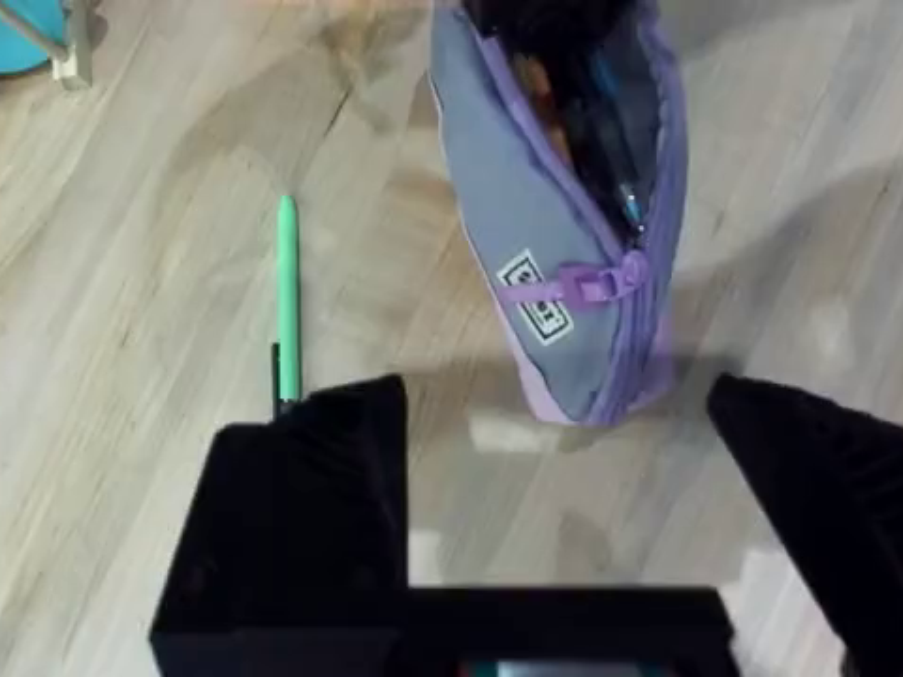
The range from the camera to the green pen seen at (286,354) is 14.4 inches.
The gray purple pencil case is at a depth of 10.5 inches.
